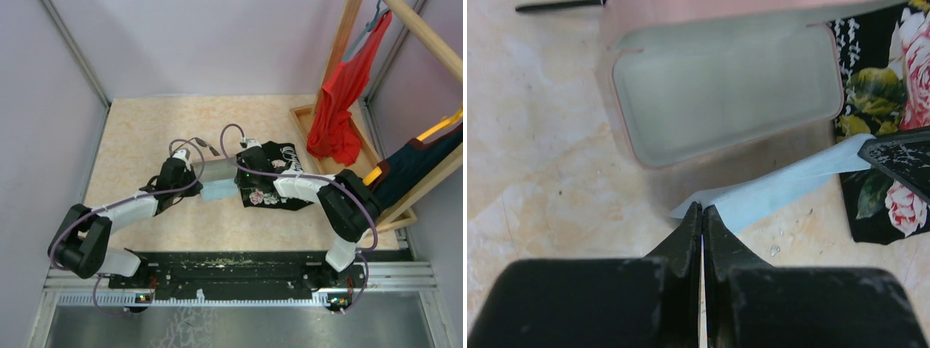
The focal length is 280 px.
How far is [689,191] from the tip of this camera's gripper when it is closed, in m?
0.040

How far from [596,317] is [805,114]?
215mm

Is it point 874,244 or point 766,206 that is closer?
point 766,206

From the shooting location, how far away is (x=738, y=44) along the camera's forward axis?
0.192 m

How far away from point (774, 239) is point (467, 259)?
0.191m

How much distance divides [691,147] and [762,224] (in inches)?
3.14

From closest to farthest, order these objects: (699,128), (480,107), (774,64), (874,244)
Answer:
(480,107)
(699,128)
(774,64)
(874,244)

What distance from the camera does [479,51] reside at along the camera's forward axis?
140 mm

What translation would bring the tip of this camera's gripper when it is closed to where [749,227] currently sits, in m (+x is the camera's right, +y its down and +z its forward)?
(0.033, 0.020, 0.057)

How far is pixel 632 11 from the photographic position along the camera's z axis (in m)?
0.092

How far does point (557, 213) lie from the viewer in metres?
0.159

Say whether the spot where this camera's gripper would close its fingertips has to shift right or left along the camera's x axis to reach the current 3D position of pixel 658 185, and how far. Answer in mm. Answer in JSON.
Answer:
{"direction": "left", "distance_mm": 29}

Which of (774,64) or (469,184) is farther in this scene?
(774,64)

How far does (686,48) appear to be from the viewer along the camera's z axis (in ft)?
0.585

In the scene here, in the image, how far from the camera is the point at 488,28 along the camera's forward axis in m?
0.140

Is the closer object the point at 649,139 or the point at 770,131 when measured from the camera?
the point at 649,139

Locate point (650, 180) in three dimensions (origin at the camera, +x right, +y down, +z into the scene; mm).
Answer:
(-32, 4, 177)

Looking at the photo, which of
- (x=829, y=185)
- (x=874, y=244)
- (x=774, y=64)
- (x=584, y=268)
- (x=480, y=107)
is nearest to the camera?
(x=584, y=268)

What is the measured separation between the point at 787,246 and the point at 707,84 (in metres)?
0.137

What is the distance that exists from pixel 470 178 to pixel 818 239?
0.785 feet

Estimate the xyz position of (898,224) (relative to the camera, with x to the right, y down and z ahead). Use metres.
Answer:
(0.166, 0.042, 0.236)

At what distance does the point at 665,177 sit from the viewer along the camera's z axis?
0.180m

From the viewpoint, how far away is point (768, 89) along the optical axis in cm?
20.3

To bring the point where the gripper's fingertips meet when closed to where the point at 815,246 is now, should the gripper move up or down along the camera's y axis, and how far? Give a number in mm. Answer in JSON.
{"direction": "down", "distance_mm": 41}

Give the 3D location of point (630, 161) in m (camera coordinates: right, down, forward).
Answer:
(-0.044, -0.008, 0.172)

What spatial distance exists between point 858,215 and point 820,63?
0.126 meters

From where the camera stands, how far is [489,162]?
145mm
